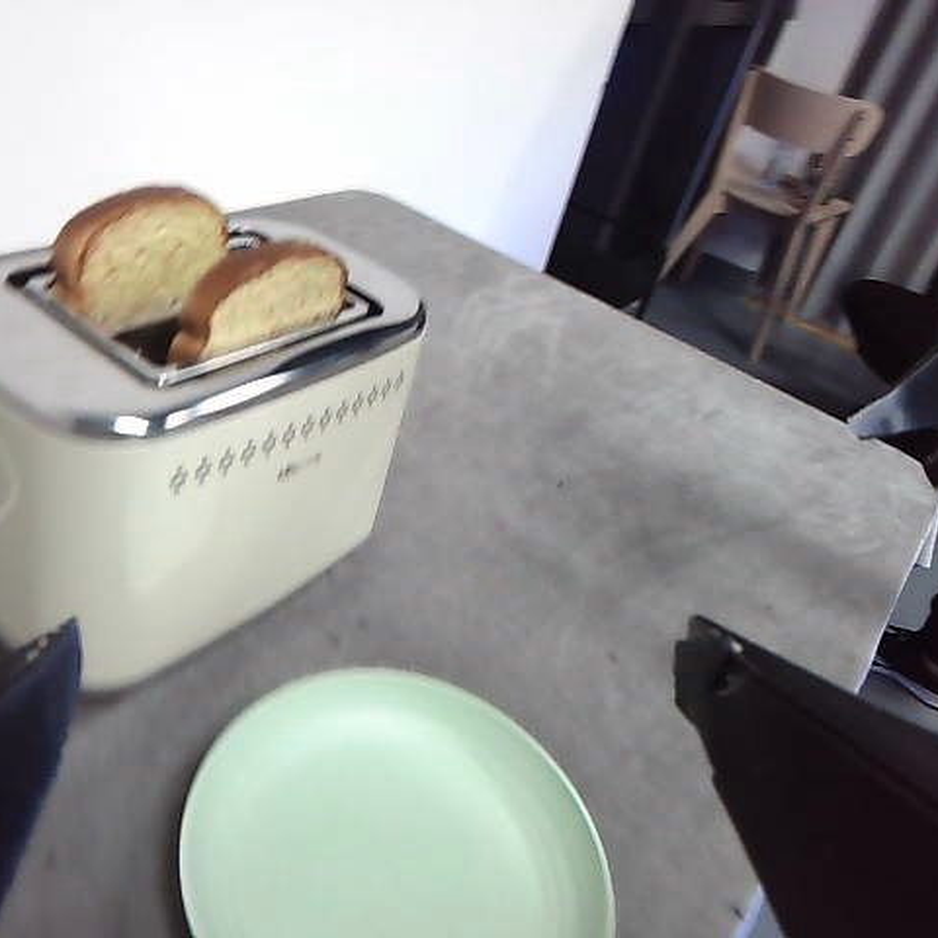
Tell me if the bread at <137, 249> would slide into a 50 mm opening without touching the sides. No.
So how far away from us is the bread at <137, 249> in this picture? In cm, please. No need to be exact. About 44 cm from the camera.
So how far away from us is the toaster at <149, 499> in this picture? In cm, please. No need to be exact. Estimated at 39 cm.
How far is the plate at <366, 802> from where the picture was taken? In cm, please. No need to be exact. Looks like 44 cm.
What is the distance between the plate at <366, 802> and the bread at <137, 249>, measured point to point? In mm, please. They're about 299 mm apart.
